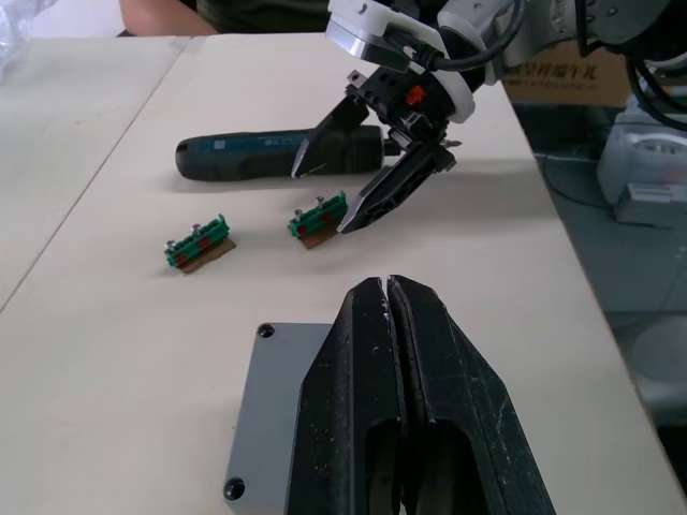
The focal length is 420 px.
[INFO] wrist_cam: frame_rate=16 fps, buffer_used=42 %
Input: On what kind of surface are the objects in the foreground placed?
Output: A pale tabletop
Input: depth from camera for point column 554, row 217
[centimeters] Return JSON.
Output: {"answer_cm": 32}
Input: What's the z-distance of the lid at column 264, row 413 from the camera (centimeters)? Return JSON.
Output: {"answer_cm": 17}
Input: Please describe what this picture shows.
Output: A black gripper is seen above a pale table holding a grey plate, two small green components and a dark cylindrical tool, while a second robotic gripper reaches in from the upper right.
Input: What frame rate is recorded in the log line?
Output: 16 fps
Input: depth from camera for point column 663, row 151
[centimeters] Return JSON.
Output: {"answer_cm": 118}
Input: What's farther from the viewpoint: point column 232, row 480 or point column 425, row 380? Return JSON.
Output: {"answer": "point column 232, row 480"}
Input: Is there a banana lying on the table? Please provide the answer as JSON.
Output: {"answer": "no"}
